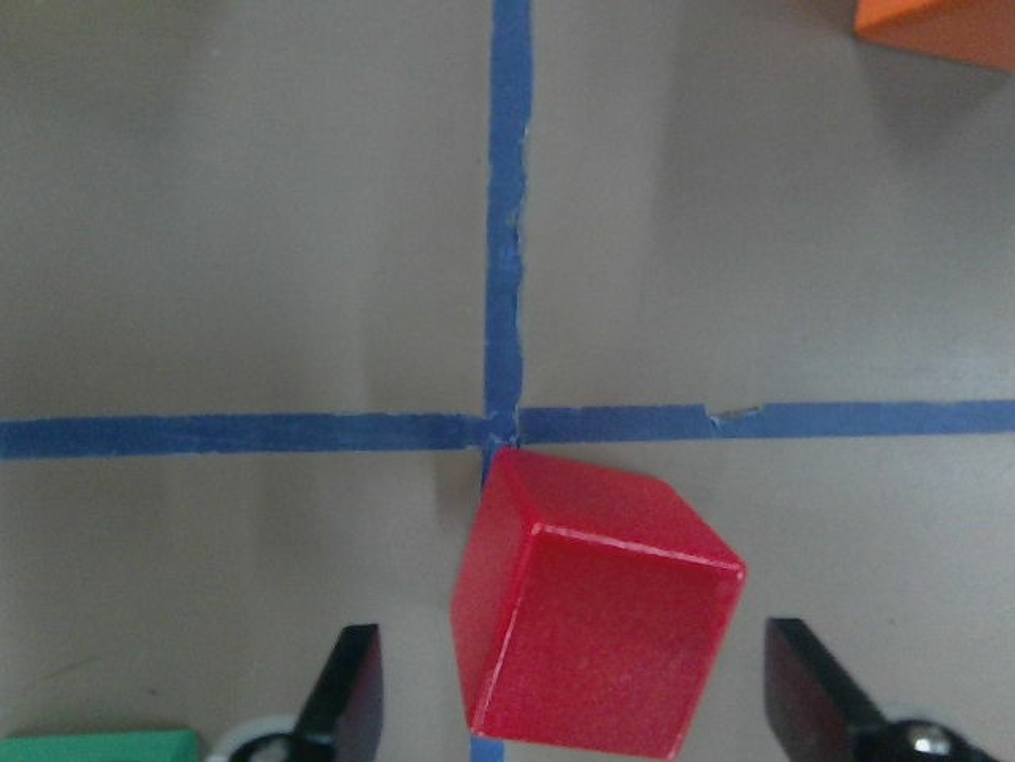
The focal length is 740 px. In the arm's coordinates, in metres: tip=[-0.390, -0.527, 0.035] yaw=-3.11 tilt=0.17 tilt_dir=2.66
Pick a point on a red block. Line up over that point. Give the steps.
Red block: pixel (597, 594)
Going straight down, the gripper lands at: (568, 647)
Offset right in the picture ≈ 0.003 m
Offset up in the picture ≈ 0.018 m
Picture right, in the arm's axes = (cos(yaw), sin(yaw)) = (cos(-3.11), sin(-3.11)) = (-1.000, -0.032)
Picture up, in the arm's axes = (-sin(yaw), cos(yaw)) = (0.032, -1.000)
Move = offset right × picture right + offset up × picture up = 0.003 × (-1.000, -0.032) + 0.018 × (0.032, -1.000) = (-0.002, -0.018) m
Target = tip + move = (-0.390, -0.527) + (-0.002, -0.018) = (-0.392, -0.545) m
Distance to move = √((-0.002)² + (-0.018)²) = 0.018 m
Already lined up (within 0.02 m)? 0.018 < 0.02, so yes
